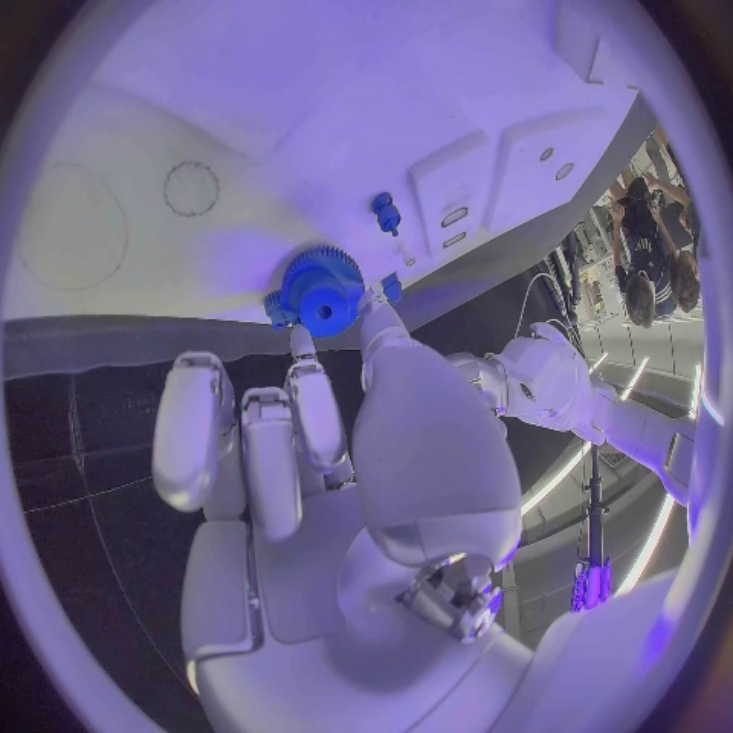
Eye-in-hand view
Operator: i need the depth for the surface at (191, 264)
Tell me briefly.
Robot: About 8.8 cm from the camera.
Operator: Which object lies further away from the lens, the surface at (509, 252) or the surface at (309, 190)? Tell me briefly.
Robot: The surface at (509, 252) is further.
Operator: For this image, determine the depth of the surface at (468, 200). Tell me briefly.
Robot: The surface at (468, 200) sits about 12.3 cm away.
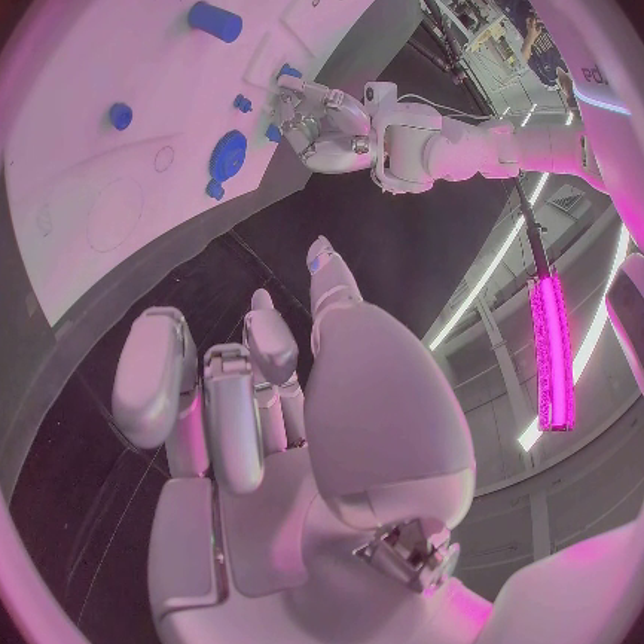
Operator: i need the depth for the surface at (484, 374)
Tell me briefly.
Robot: About 212.5 cm from the camera.
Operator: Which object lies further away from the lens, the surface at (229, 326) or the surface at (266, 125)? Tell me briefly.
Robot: The surface at (229, 326) is further.
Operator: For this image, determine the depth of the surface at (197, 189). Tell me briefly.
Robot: The surface at (197, 189) sits about 21.5 cm away.
